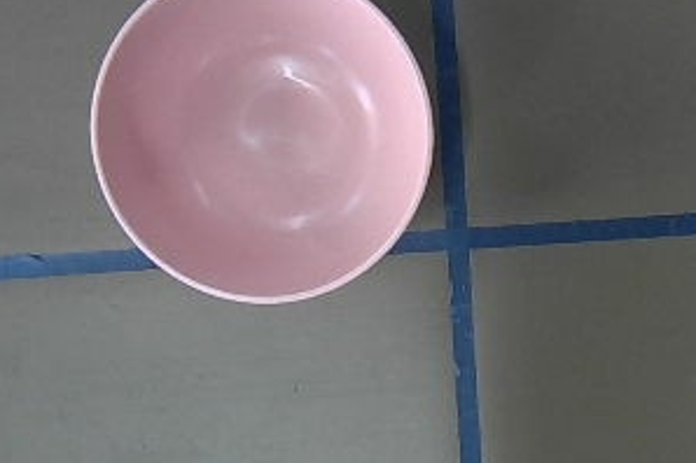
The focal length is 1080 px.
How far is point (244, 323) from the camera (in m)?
0.492
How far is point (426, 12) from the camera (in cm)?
47.6
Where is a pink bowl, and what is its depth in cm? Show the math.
Position in the image: (260, 101)
Edges: (92, 132), (430, 132)
Span in pixels = 430 - 92 = 338 px
Real span ≈ 13.3 cm
Distance = focal length × real span / span in pixels = 1080 × 13.3 / 338 = 42.5 cm
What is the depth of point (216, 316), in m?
0.491
